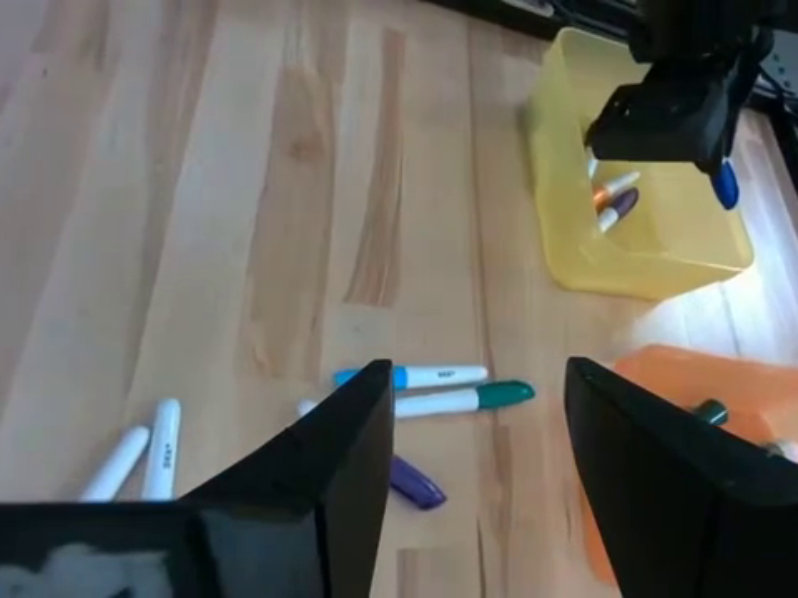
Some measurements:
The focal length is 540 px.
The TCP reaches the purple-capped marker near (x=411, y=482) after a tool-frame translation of 0.9 in left, 5.0 in down and 4.9 in forward.
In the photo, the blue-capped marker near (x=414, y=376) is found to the left of the gripper.
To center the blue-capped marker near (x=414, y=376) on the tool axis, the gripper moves 0.9 in left and 3.5 in down.
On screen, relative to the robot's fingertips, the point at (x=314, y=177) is higher.
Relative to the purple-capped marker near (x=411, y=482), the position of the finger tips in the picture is higher.
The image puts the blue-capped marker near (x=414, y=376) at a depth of 11.6 in.
